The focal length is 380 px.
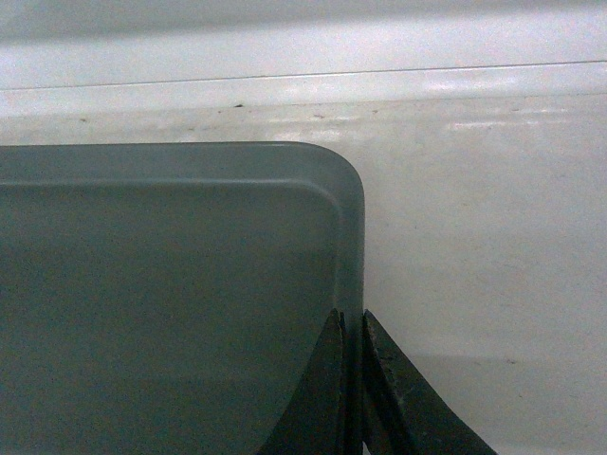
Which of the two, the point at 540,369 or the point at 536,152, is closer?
the point at 540,369

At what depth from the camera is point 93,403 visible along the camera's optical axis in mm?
105

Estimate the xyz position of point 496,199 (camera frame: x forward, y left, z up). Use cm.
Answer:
(17.7, -8.7, 1.7)

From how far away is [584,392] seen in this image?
0.112 metres

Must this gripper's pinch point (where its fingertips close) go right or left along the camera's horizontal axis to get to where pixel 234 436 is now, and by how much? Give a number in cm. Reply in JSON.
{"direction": "left", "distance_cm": 2.8}

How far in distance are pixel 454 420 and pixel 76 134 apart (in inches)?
11.62

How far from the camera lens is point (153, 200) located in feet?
0.549

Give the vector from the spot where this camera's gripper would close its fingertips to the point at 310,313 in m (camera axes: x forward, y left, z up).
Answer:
(0.019, 0.009, -0.002)

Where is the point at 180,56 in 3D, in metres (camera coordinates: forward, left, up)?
(0.252, 0.087, 0.120)

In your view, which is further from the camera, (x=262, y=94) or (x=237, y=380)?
(x=262, y=94)

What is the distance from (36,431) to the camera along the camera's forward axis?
0.102m

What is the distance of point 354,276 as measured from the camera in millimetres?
127

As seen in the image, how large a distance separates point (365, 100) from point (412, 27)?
5.1 cm

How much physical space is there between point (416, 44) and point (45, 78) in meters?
0.259

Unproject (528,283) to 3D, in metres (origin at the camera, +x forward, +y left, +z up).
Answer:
(0.142, -0.082, -0.018)

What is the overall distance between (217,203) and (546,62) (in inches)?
8.70

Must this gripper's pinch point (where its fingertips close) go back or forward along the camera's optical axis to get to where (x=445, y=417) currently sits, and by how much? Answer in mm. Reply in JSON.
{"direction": "back", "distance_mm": 36}

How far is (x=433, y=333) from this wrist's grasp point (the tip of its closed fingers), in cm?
4.6

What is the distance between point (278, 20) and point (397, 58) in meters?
0.079

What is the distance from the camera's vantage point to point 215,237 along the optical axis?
0.147 m

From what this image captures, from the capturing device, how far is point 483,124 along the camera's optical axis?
0.225 metres

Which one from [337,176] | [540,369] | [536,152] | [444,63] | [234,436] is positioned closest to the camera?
[234,436]

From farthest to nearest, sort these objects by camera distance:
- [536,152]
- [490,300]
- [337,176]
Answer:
[536,152] → [337,176] → [490,300]

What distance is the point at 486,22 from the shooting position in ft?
0.729

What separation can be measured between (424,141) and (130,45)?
0.660 feet

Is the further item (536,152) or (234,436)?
(536,152)

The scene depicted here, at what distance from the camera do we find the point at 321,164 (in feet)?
0.551
